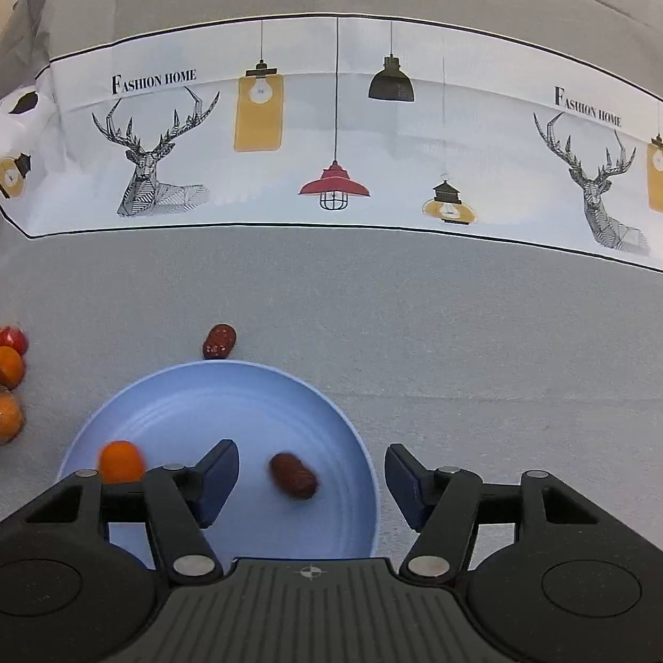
Looking at a transparency of this image from its reverse side, is the blue plate at 181,409 to the left or right? -> right
After turning the printed photo 180 degrees, which side of the wrinkled red date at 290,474 is the orange at 122,465 on, right or left? -> right
If the orange at 122,465 were shoved to the left across the picture, would it head toward the edge or the middle? -> the edge
